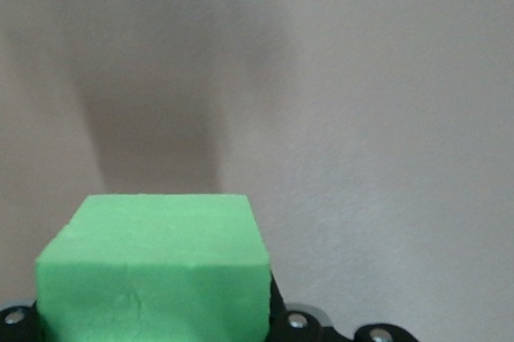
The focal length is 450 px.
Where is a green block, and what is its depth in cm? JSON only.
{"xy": [152, 282], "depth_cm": 10.7}
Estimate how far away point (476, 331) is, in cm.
23.4
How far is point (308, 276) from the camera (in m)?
0.241
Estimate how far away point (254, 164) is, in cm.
23.3
